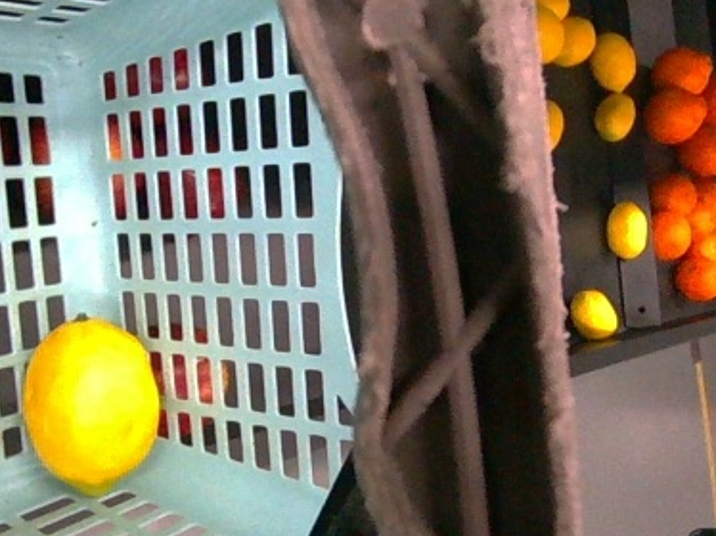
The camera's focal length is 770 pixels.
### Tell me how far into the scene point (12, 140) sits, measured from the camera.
29.9 cm

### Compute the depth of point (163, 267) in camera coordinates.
30.4 cm

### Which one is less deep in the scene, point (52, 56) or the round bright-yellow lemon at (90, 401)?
the round bright-yellow lemon at (90, 401)

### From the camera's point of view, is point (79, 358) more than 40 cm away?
no

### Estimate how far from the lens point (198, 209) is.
29.6 cm

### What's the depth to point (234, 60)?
28.6 cm

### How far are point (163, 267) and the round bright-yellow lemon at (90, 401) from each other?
6.2 cm

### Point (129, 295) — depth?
31.0 cm

